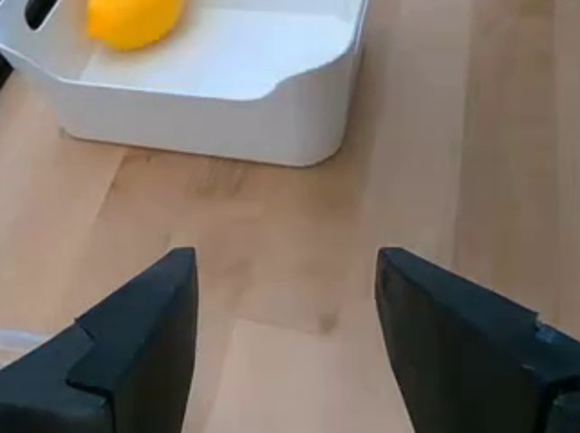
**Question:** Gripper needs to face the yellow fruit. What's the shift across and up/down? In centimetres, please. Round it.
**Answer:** Left: 7 cm / up: 4 cm.

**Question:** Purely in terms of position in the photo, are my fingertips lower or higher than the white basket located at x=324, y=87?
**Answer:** Lower.

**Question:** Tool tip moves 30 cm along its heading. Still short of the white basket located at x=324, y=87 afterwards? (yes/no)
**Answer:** No.

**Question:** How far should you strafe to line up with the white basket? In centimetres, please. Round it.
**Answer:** Right: 3 cm.

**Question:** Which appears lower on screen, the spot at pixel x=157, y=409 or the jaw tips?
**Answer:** The spot at pixel x=157, y=409.

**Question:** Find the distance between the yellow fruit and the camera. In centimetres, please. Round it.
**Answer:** Around 36 cm.

